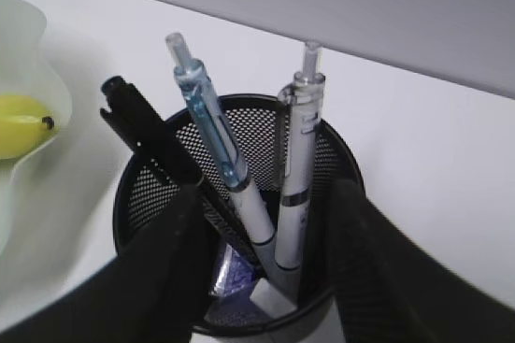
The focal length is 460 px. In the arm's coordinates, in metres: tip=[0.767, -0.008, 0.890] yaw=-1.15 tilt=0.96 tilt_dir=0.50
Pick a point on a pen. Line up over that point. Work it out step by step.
Pen: pixel (192, 78)
Going straight down, the gripper lands at: (286, 276)
Offset right in the picture ≈ -0.020 m
Offset up in the picture ≈ 0.039 m
Picture right, in the arm's axes = (cos(yaw), sin(yaw)) = (cos(-1.15), sin(-1.15)) = (0.408, -0.913)
Picture up, in the arm's axes = (-sin(yaw), cos(yaw)) = (0.913, 0.408)
Move = offset right × picture right + offset up × picture up = -0.020 × (0.408, -0.913) + 0.039 × (0.913, 0.408) = (0.027, 0.034) m
New position = tip + move = (0.767, -0.008) + (0.027, 0.034) = (0.794, 0.026) m
Length of the move = √(0.027² + 0.034²) = 0.043 m
Lined up before moving (within 0.02 m)? 0.043 ≥ 0.02, so no
